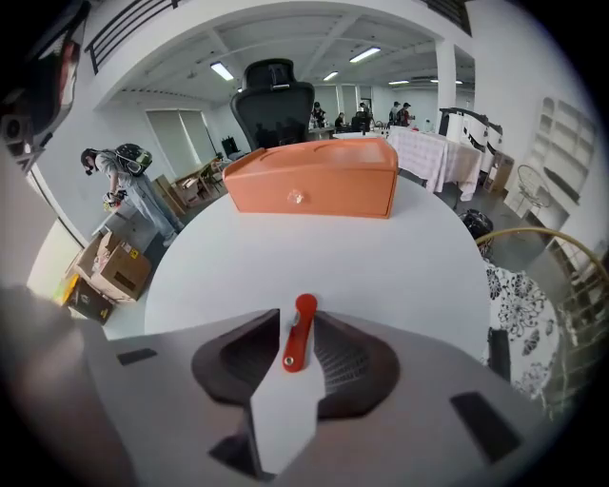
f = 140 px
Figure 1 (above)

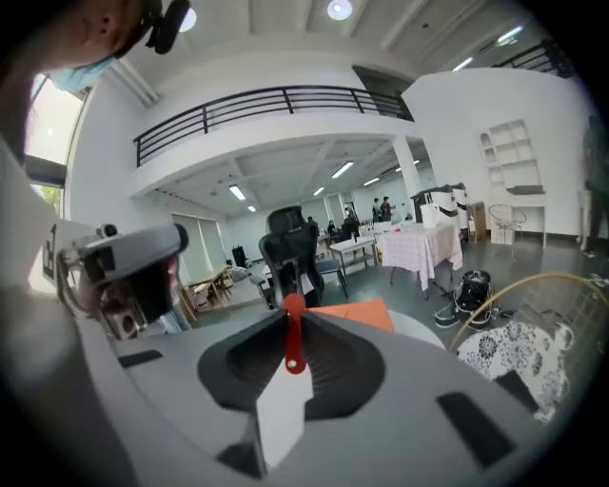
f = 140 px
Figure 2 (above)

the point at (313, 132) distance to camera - 1966mm
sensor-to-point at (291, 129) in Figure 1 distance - 775mm
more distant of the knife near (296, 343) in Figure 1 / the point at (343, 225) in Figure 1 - The point at (343, 225) in Figure 1
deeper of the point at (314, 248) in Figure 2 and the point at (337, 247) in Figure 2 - The point at (337, 247) in Figure 2
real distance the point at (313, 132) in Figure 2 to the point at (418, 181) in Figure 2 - 2263mm
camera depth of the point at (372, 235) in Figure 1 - 155mm
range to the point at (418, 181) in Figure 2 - 2300mm
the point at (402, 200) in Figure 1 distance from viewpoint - 187mm
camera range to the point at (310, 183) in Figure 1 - 167mm
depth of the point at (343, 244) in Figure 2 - 2446mm
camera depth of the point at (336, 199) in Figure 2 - 4997mm
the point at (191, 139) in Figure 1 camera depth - 3206mm
